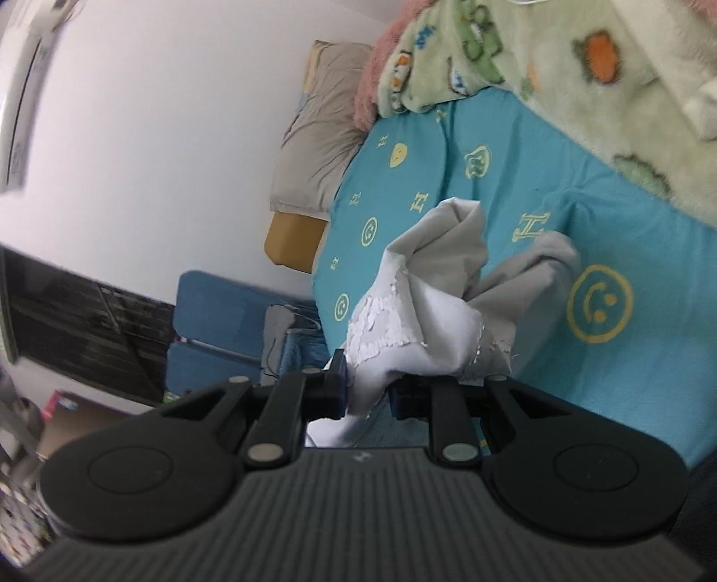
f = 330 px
pixel of the sheet ... <636, 358>
